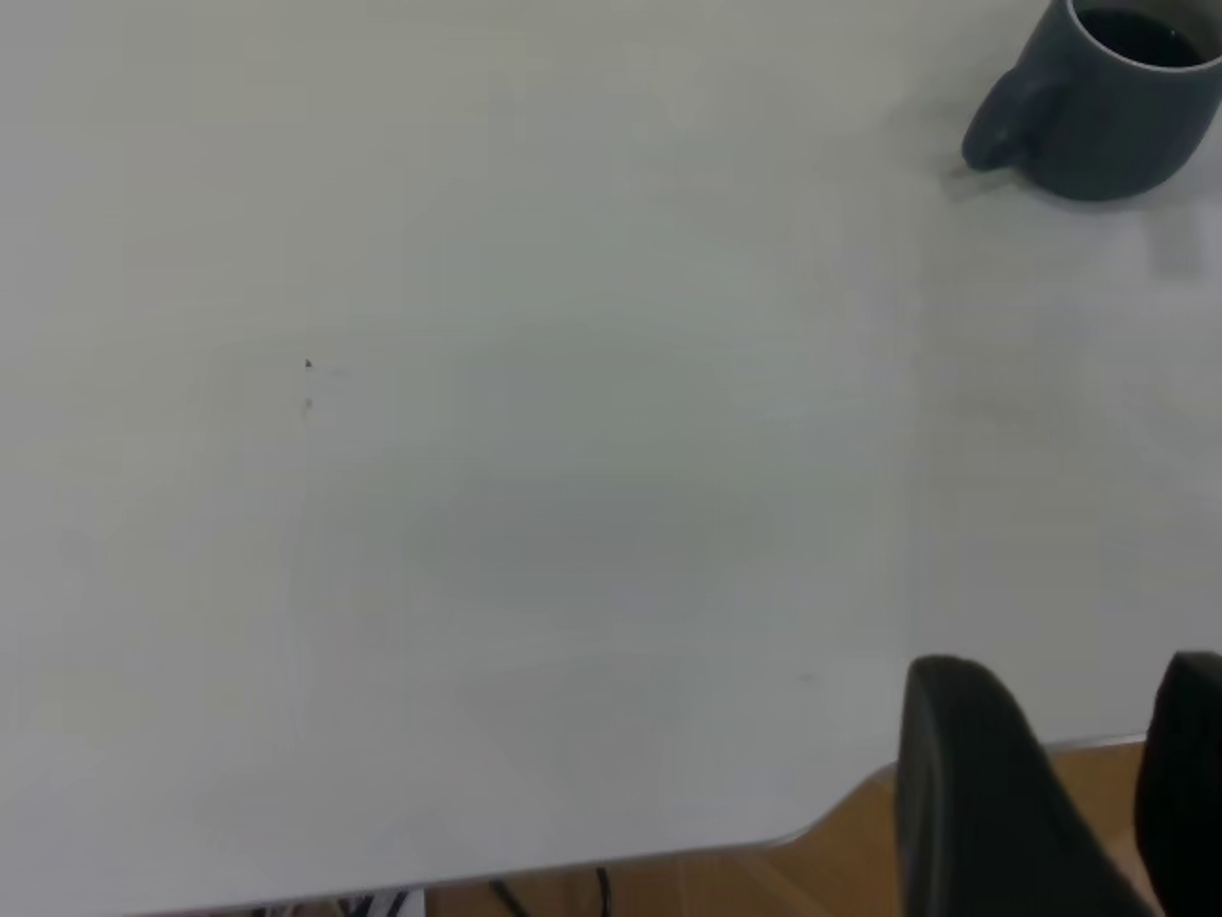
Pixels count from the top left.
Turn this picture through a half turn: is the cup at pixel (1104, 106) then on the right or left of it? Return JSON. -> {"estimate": "left"}
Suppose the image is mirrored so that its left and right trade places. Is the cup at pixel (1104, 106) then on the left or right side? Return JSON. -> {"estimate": "left"}
